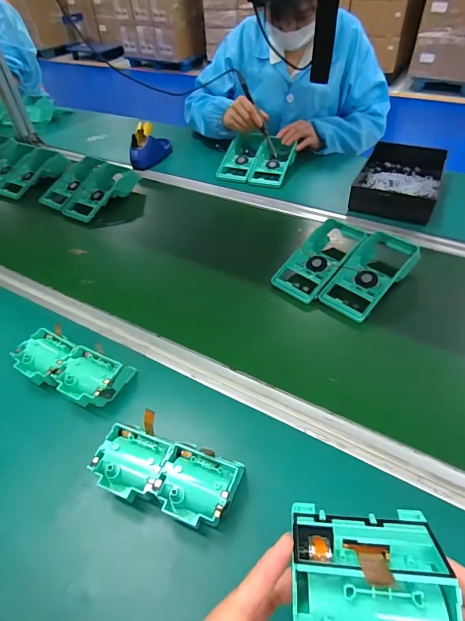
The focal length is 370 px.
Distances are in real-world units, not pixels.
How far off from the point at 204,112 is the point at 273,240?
0.429 metres

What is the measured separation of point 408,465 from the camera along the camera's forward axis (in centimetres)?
40.6

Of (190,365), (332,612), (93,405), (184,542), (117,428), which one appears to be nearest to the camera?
(332,612)

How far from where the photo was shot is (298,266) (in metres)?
0.633

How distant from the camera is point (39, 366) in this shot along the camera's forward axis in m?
0.494

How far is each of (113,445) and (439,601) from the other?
0.322 meters

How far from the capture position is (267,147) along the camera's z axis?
0.930 meters

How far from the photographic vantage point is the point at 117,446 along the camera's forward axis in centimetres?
40.0

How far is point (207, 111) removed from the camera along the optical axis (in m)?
0.990

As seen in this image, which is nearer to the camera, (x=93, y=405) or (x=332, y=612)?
(x=332, y=612)

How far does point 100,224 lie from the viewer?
2.746 feet

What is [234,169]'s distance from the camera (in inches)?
36.08

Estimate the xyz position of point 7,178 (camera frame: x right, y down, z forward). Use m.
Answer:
(-0.570, -0.335, 0.934)

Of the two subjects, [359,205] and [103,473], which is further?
[359,205]

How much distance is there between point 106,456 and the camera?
392 mm

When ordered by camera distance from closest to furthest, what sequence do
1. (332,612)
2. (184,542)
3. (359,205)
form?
(332,612)
(184,542)
(359,205)

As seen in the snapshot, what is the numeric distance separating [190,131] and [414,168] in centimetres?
65.7

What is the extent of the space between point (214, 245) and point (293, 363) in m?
0.326

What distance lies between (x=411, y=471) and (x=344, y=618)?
0.278 m

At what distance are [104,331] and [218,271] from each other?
37.1 cm

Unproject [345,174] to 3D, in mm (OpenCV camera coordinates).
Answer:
(327, -394, 1066)

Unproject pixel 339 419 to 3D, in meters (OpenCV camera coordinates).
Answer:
(0.130, 0.132, 0.446)

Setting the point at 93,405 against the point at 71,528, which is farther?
the point at 93,405
